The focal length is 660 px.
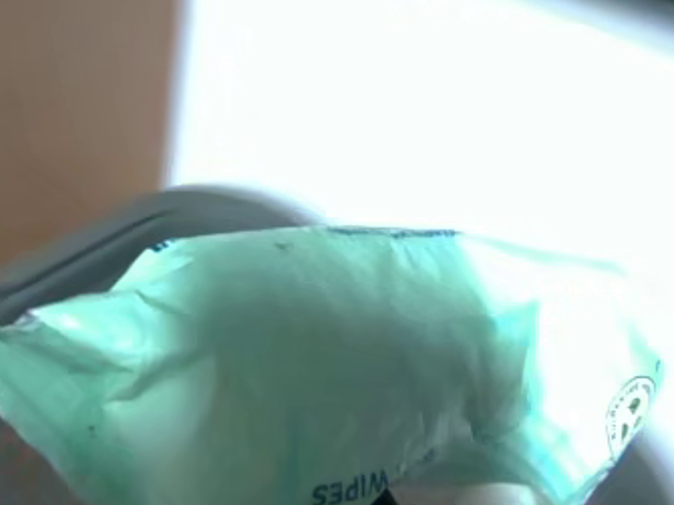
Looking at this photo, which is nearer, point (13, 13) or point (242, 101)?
point (13, 13)

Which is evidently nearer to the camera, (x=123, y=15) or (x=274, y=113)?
(x=123, y=15)

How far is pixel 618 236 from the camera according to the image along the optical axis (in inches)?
20.10

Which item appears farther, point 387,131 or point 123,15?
point 387,131

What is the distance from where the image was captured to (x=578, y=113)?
0.48 m

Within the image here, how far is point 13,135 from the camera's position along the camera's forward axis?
45.0 cm

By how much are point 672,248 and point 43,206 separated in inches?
18.93

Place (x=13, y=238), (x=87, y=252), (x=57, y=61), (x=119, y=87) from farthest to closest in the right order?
(x=119, y=87) → (x=13, y=238) → (x=57, y=61) → (x=87, y=252)

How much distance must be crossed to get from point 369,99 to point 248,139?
0.431ft

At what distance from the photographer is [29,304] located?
0.934 ft

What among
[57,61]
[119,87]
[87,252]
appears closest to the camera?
[87,252]

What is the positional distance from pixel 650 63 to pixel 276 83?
28.5cm

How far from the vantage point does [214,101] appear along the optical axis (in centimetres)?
60.9

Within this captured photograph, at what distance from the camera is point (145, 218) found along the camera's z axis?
0.33 meters

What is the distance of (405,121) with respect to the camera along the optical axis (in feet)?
1.76

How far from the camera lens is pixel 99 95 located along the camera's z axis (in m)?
0.51

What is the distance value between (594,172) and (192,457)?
47.6 centimetres

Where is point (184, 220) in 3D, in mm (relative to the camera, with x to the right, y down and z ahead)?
(-82, -17, 343)

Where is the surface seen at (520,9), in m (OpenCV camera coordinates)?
(0.123, -0.167, 0.463)

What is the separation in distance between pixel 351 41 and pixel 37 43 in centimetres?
23.6

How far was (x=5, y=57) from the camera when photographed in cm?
41.4

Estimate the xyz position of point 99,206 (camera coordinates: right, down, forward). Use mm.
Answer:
(-216, -42, 575)

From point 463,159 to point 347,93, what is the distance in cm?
11.0
